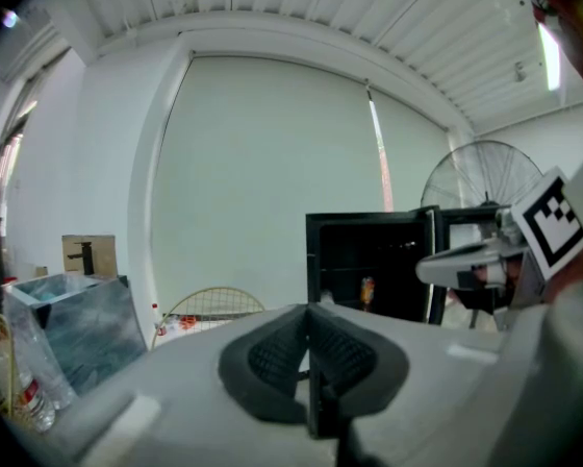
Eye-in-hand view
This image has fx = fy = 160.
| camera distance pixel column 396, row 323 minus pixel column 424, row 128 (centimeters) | -130 |
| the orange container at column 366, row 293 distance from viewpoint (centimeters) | 59 |
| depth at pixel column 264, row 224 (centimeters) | 99 |
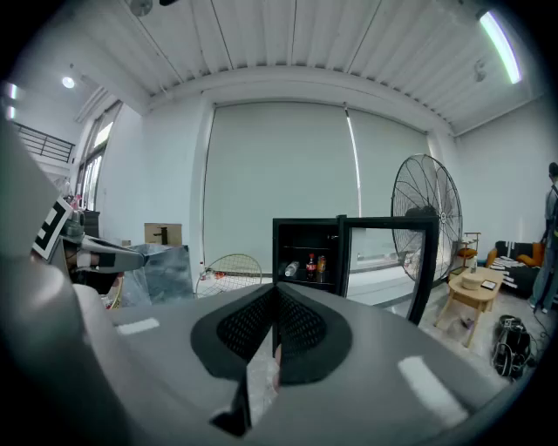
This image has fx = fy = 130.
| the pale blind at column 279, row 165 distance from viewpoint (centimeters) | 135 |
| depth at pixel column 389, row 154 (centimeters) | 131 |
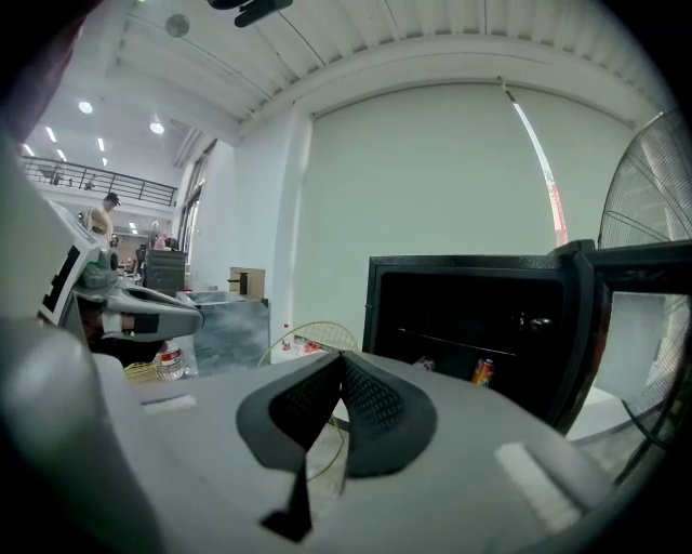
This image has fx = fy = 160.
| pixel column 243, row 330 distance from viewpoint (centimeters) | 95 |
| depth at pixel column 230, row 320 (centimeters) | 88 |
